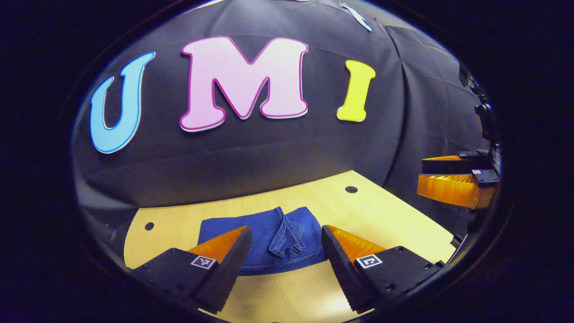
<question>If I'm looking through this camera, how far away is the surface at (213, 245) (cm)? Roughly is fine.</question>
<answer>9cm</answer>
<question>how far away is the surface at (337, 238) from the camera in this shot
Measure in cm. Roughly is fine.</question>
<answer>10cm</answer>
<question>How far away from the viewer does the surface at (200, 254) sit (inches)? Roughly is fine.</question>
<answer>3in</answer>
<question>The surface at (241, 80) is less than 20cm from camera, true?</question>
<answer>no</answer>
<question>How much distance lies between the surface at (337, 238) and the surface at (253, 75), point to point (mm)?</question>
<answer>343mm</answer>
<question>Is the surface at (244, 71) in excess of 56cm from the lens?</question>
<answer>no</answer>
